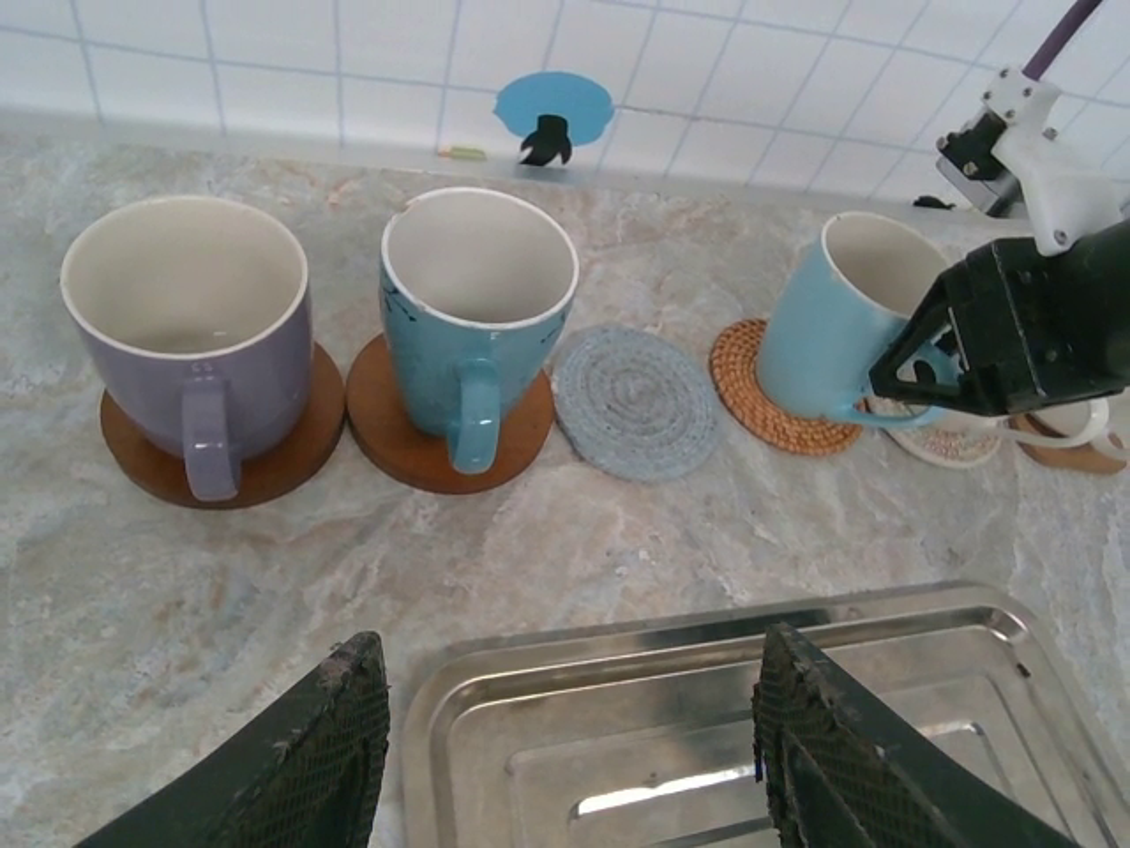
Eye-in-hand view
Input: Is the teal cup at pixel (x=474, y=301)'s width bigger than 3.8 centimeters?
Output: Yes.
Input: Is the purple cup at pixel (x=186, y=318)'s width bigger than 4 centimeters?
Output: Yes.
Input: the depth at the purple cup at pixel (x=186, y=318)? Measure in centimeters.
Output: It's about 32.5 centimeters away.
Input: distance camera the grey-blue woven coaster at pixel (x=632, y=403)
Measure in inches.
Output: Estimated at 15.9 inches.
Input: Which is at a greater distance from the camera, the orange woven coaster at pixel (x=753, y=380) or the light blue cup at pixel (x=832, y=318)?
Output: Looks like the orange woven coaster.
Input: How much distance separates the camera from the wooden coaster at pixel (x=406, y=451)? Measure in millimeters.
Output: Roughly 344 millimeters from the viewpoint.
